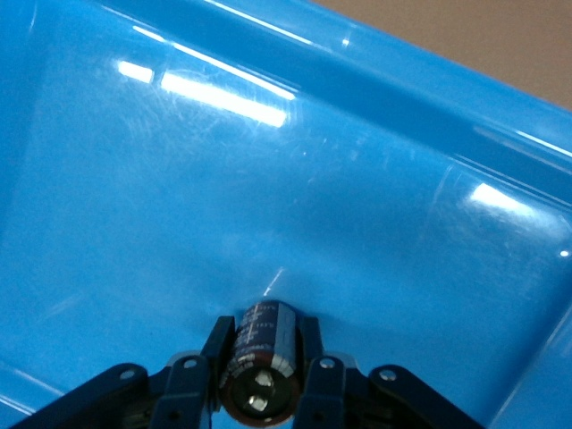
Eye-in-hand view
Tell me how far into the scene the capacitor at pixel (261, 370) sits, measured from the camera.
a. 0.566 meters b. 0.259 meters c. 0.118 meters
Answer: c
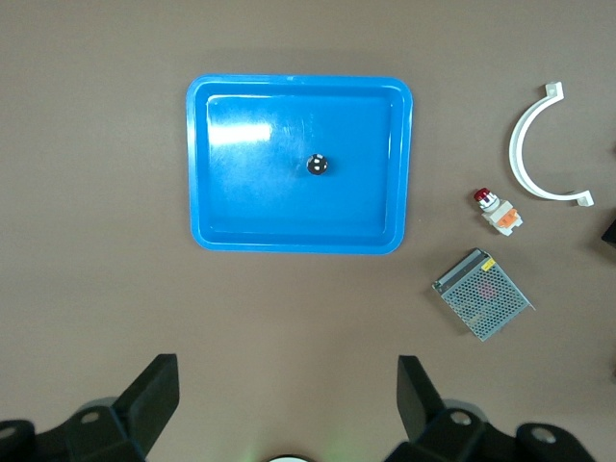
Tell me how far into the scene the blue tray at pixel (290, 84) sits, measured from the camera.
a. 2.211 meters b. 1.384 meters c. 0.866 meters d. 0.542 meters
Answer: d
